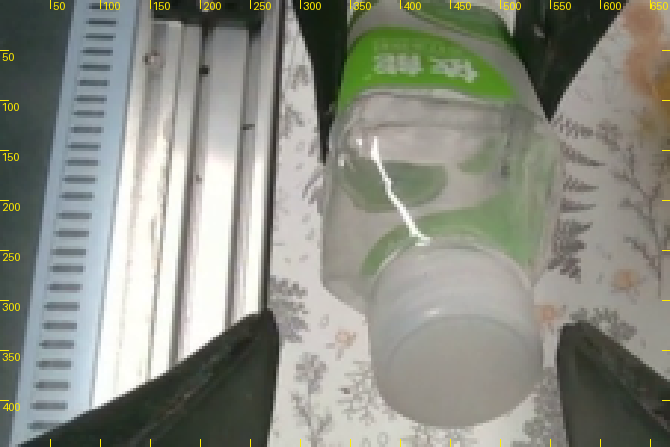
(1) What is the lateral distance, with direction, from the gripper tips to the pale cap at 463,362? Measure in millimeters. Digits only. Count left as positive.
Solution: -9
